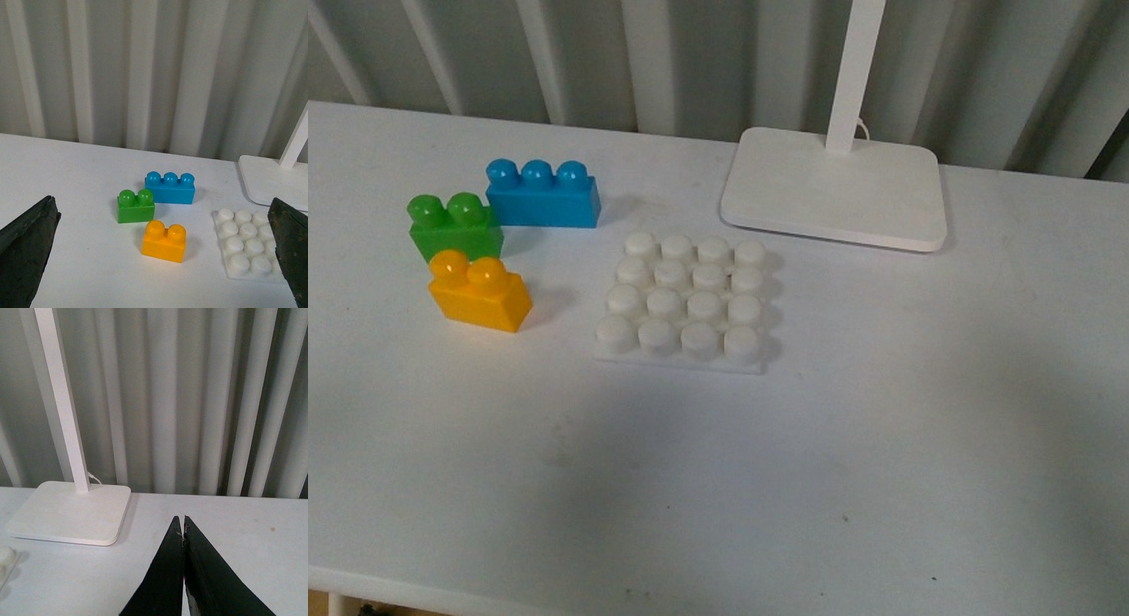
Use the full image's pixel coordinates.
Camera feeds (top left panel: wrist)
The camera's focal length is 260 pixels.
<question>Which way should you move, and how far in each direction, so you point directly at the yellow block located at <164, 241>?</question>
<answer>Right by 3.2 centimeters and down by 23.4 centimeters</answer>
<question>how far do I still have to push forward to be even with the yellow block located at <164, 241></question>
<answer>19.0 centimeters</answer>
